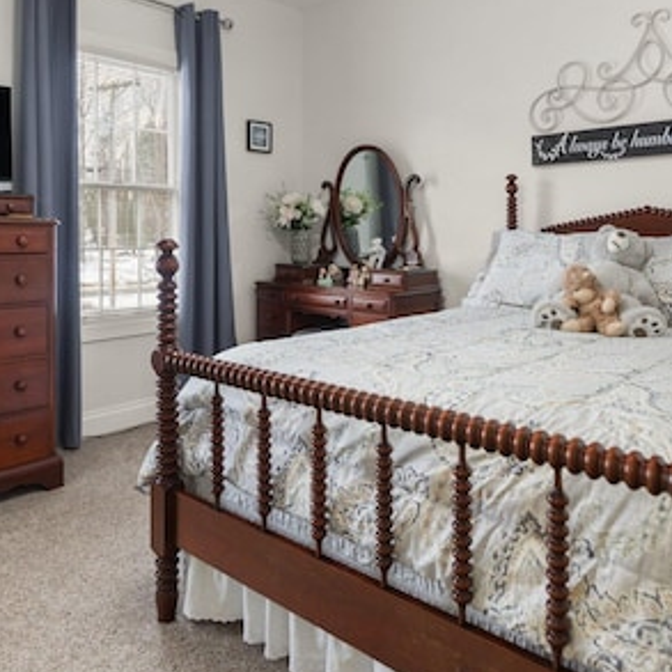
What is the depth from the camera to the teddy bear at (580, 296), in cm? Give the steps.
Edge pixels: (535, 308), (623, 308)
Actual span across the line of sight: about 33.1 cm
Apparent span = 623 - 535 = 88 px
Focal length: about 680 px
Distance from the camera = focal length * actual span / apparent span = 680 * 33.1 / 88 = 255.8 cm
